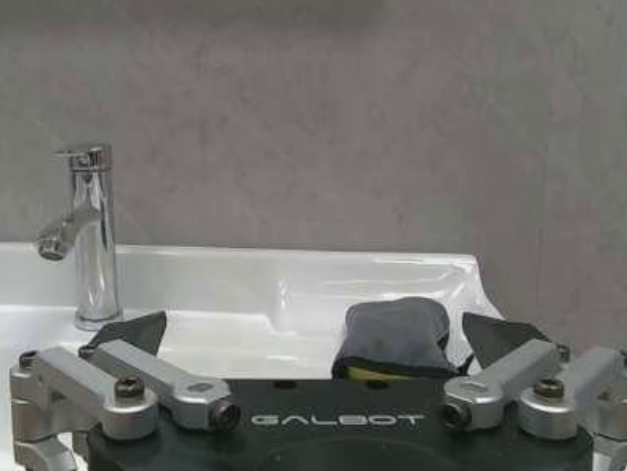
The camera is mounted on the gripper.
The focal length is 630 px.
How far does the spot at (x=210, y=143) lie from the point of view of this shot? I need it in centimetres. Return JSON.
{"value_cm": 68.6}

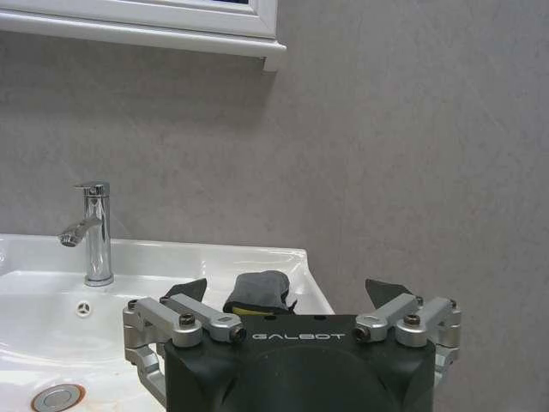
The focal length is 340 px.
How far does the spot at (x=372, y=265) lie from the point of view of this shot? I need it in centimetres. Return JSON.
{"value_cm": 75.1}

